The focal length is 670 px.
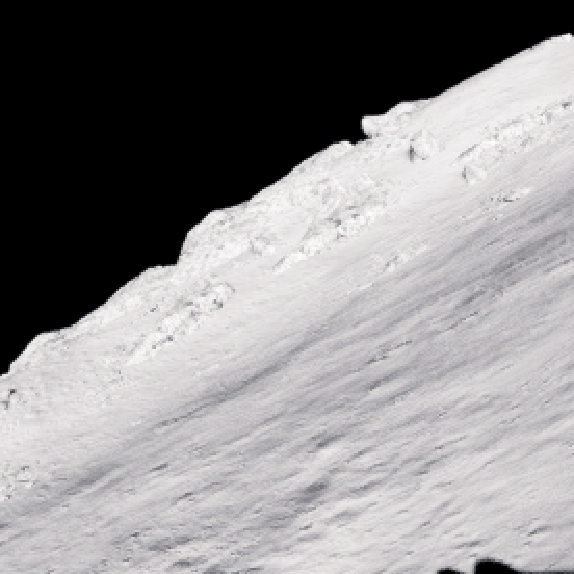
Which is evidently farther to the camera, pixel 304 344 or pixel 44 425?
pixel 44 425

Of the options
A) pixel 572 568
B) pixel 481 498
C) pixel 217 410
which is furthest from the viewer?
pixel 217 410

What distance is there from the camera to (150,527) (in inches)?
930

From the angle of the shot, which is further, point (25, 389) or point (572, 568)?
point (25, 389)

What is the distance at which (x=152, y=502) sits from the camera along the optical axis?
1026 inches

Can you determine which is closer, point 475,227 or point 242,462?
point 242,462

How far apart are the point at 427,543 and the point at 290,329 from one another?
109 ft

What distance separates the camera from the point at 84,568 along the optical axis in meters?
22.6

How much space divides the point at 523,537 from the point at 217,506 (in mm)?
11367

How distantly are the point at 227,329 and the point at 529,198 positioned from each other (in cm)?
2346

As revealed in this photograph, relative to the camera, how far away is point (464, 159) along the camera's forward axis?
62.8 metres

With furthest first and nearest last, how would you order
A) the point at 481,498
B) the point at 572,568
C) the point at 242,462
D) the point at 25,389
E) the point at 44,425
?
the point at 25,389 → the point at 44,425 → the point at 242,462 → the point at 481,498 → the point at 572,568

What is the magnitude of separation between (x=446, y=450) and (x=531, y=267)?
13.4 m

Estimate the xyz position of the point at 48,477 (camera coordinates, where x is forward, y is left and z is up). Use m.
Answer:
(39.27, 14.95, -12.02)

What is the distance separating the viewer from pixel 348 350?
3399cm

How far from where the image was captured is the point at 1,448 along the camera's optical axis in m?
46.6

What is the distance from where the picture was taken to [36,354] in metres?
67.8

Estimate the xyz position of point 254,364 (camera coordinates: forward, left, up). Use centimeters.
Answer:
(4428, 242, -524)

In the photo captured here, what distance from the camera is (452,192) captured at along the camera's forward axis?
59.4 metres

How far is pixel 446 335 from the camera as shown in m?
27.5

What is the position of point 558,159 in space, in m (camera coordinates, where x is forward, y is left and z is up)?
(53.82, -18.87, 9.12)

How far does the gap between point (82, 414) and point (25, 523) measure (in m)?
16.7

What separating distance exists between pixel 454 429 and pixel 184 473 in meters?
12.4
